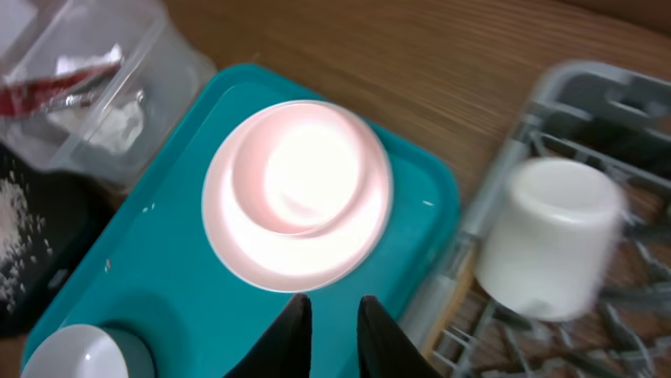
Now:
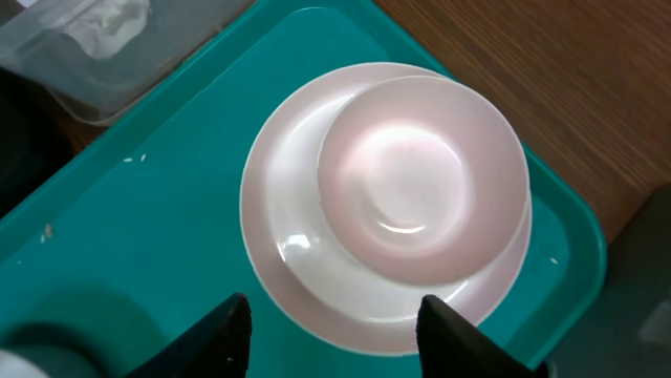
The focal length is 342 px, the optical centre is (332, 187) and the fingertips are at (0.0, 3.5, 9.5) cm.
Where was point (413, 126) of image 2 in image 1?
[289, 142]
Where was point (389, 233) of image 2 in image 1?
[304, 213]
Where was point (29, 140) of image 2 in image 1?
[90, 211]
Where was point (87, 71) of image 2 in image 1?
[116, 163]
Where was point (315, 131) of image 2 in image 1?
[231, 176]
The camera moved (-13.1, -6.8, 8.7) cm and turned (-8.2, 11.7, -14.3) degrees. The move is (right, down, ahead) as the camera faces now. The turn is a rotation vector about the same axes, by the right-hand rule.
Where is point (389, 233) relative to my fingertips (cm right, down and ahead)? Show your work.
Match in image 1: (304, 213)
Lens distortion: small
Without the rotation = (304, 213) rotated by (8.2, -11.7, 14.3) degrees = (232, 147)
Shift in x = 232 − 389 = -157 px
Pixels from centre = 232 − 332 = -100 px
Depth = (focal length × move right − pixels from centre × move ahead) ÷ shift = (342 × (-13.1) − (-100) × 8.7) ÷ (-157) = (-4480.2 − (-870)) ÷ (-157) = -3610.2 ÷ (-157) = 23.0 cm
Right of the camera = (x − centre x) × depth ÷ focal length = (389 − 332) × 23.0 ÷ 342 = 3.8 cm
Down from the camera = (y − centre y) × depth ÷ focal length = (233 − 187) × 23.0 ÷ 342 = 3.1 cm
From the fingertips = (right, down, depth) − fingertips = (3.8, 3.1, 23.0) − (0.0, 3.5, 9.5) = (3.8, -0.4, 13.5) cm
Would closing now pinch that exact spot? no
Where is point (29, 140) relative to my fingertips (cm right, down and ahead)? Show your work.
Match in image 1: (90, 211)
Lens distortion: small
Without the rotation = (90, 211) rotated by (8.2, -11.7, 14.3) degrees = (-30, 79)
Shift in y = 79 − 140 = -61 px
Pixels from centre = 79 − 187 = -108 px
Depth = (focal length × move down − pixels from centre × move ahead) ÷ shift = (342 × (-6.8) − (-108) × 8.7) ÷ (-61) = (-2325.6 − (-939.6)) ÷ (-61) = -1386 ÷ (-61) = 22.7 cm
Right of the camera ≈ -20.4 cm
Down from the camera ≈ -3.2 cm
From the fingertips = (right, down, depth) − fingertips = (-20.4, -3.2, 22.7) − (0.0, 3.5, 9.5) = (-20.4, -6.7, 13.2) cm
Would closing now pinch that exact spot? no
